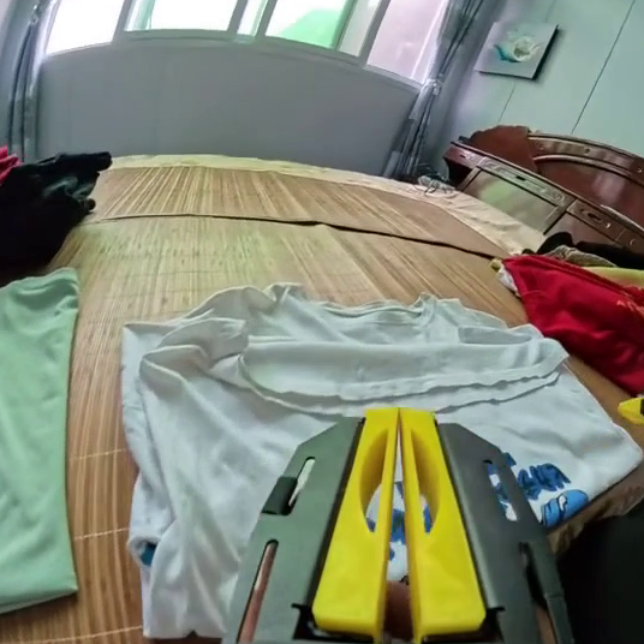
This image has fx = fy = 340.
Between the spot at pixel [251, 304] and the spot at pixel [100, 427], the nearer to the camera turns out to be the spot at pixel [100, 427].
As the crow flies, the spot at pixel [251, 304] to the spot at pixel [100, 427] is 249 mm.
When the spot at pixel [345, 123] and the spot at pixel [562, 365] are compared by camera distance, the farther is the spot at pixel [345, 123].
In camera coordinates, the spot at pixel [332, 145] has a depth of 2512 mm.
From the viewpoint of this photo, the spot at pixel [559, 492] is 278 mm away.
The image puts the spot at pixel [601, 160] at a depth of 1346 mm.
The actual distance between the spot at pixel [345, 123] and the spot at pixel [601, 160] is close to 1760 mm.
